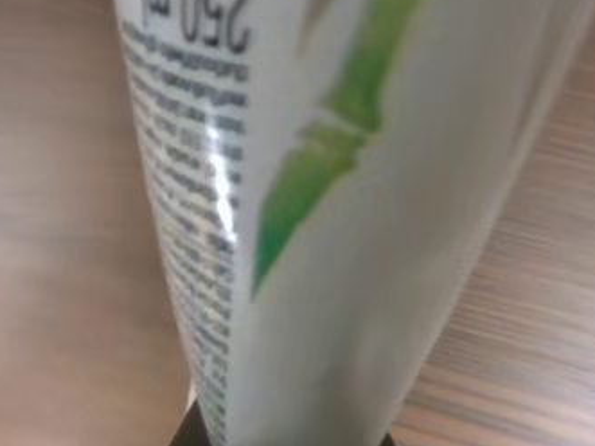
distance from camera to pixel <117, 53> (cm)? 14.8 cm from the camera.
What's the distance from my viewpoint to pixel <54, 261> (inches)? It's roughly 7.4 in from the lens.
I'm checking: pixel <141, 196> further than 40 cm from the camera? No
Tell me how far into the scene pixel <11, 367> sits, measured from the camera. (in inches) I'd estimate 8.7 in.
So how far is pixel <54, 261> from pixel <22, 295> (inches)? Approximately 0.9 in.
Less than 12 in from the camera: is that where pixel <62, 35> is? Yes
